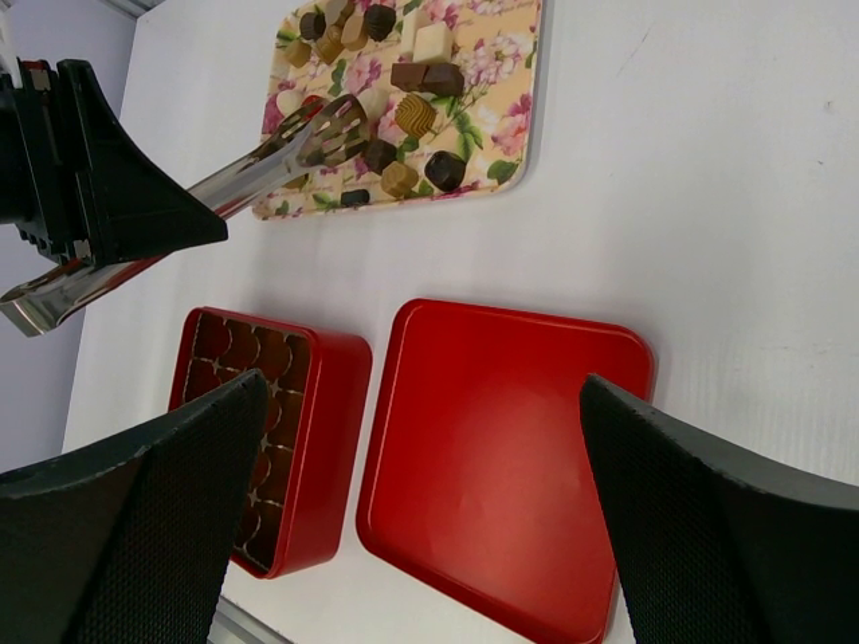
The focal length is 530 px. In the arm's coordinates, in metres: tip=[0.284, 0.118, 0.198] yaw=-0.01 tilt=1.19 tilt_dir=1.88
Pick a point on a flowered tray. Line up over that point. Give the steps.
Flowered tray: pixel (485, 126)
Going straight down, the gripper lands at: (624, 409)
Offset right in the image ~ -0.081 m
Offset up in the image ~ 0.199 m
Image right, in the arm's axes = (cos(yaw), sin(yaw)) = (cos(-0.01), sin(-0.01)) = (1.000, -0.010)
Image up, in the arm's axes = (-sin(yaw), cos(yaw)) = (0.010, 1.000)
Move = offset right * image right + offset up * image up = -0.081 * (1.000, -0.010) + 0.199 * (0.010, 1.000) = (-0.079, 0.200) m
New position = tip + move = (0.284, 0.118) + (-0.079, 0.200) = (0.205, 0.318) m
Distance to move = sqrt((-0.079)**2 + 0.200**2) = 0.215 m
Lined up before the move (within 0.02 m)? 0.215 >= 0.02, so no
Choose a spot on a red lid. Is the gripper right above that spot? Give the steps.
Red lid: pixel (478, 493)
Going straight down, the gripper lands at: (624, 409)
Offset right in the image ~ -0.097 m
Offset up in the image ~ -0.052 m
Image right, in the arm's axes = (cos(yaw), sin(yaw)) = (cos(-0.01), sin(-0.01)) = (1.000, -0.010)
Image up, in the arm's axes = (-sin(yaw), cos(yaw)) = (0.010, 1.000)
Move = offset right * image right + offset up * image up = -0.097 * (1.000, -0.010) + (-0.052) * (0.010, 1.000) = (-0.098, -0.051) m
New position = tip + move = (0.284, 0.118) + (-0.098, -0.051) = (0.186, 0.067) m
Distance to move = sqrt((-0.098)**2 + (-0.051)**2) = 0.110 m
Lined up (within 0.02 m)? 0.110 >= 0.02, so no
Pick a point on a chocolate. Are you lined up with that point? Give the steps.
Chocolate: pixel (446, 168)
Going straight down, the gripper lands at: (624, 409)
Offset right in the image ~ -0.107 m
Offset up in the image ~ 0.170 m
Image right, in the arm's axes = (cos(yaw), sin(yaw)) = (cos(-0.01), sin(-0.01)) = (1.000, -0.010)
Image up, in the arm's axes = (-sin(yaw), cos(yaw)) = (0.010, 1.000)
Move = offset right * image right + offset up * image up = -0.107 * (1.000, -0.010) + 0.170 * (0.010, 1.000) = (-0.105, 0.171) m
New position = tip + move = (0.284, 0.118) + (-0.105, 0.171) = (0.179, 0.289) m
Distance to move = sqrt((-0.105)**2 + 0.171**2) = 0.201 m
Lined up (within 0.02 m)? 0.201 >= 0.02, so no
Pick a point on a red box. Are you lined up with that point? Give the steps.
Red box: pixel (317, 369)
Going straight down, the gripper lands at: (624, 409)
Offset right in the image ~ -0.192 m
Offset up in the image ~ 0.029 m
Image right, in the arm's axes = (cos(yaw), sin(yaw)) = (cos(-0.01), sin(-0.01)) = (1.000, -0.010)
Image up, in the arm's axes = (-sin(yaw), cos(yaw)) = (0.010, 1.000)
Move = offset right * image right + offset up * image up = -0.192 * (1.000, -0.010) + 0.029 * (0.010, 1.000) = (-0.192, 0.031) m
New position = tip + move = (0.284, 0.118) + (-0.192, 0.031) = (0.092, 0.149) m
Distance to move = sqrt((-0.192)**2 + 0.031**2) = 0.194 m
Lined up (within 0.02 m)? 0.194 >= 0.02, so no
